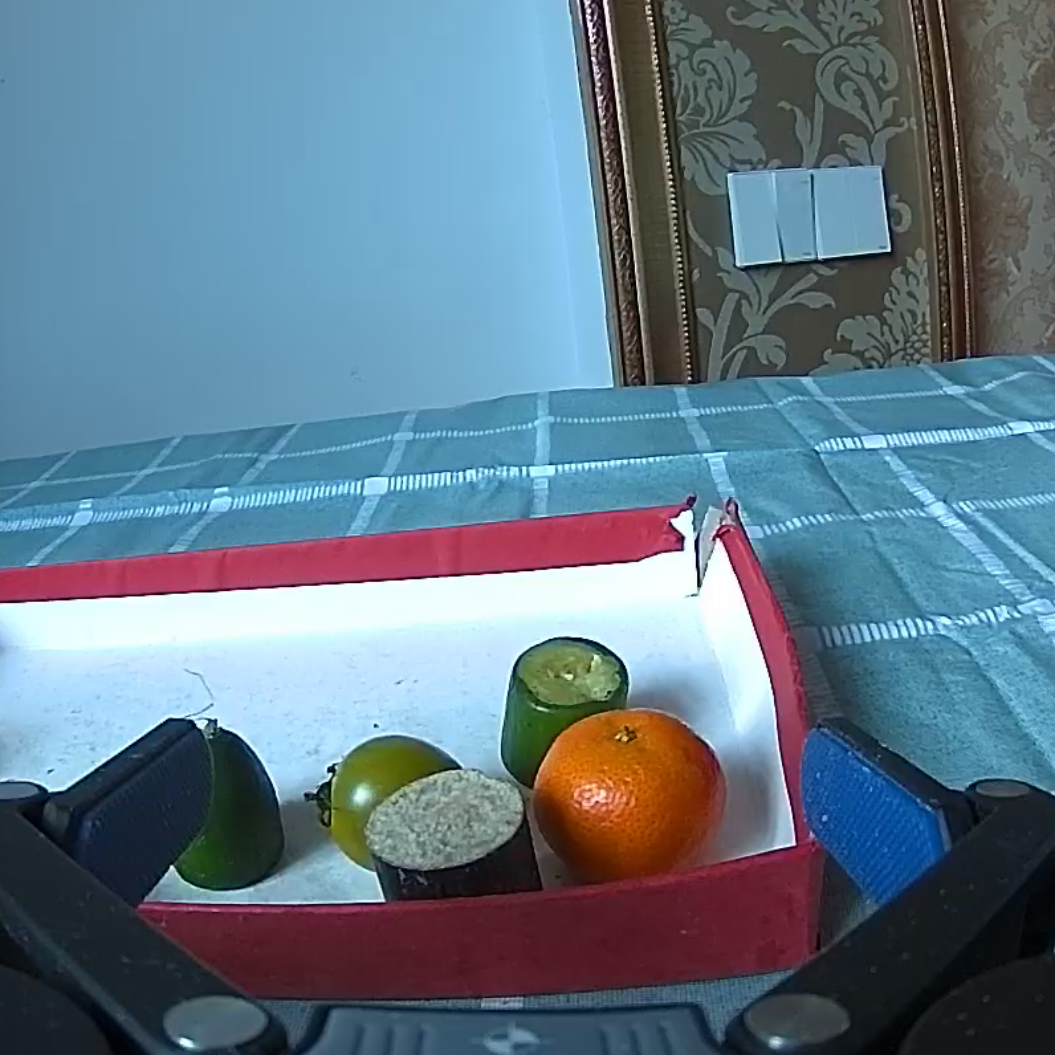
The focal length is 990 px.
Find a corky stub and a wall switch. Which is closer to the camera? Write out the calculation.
Corky stub: pixel (455, 834), depth ≈ 19.3 cm
Wall switch: pixel (846, 194), depth ≈ 89.5 cm
Comparison: 19.3 < 89.5
Answer: corky stub
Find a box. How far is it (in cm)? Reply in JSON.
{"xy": [308, 648], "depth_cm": 34.5}
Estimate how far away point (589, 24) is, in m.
0.80
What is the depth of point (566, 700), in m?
0.25
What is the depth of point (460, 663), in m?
0.33
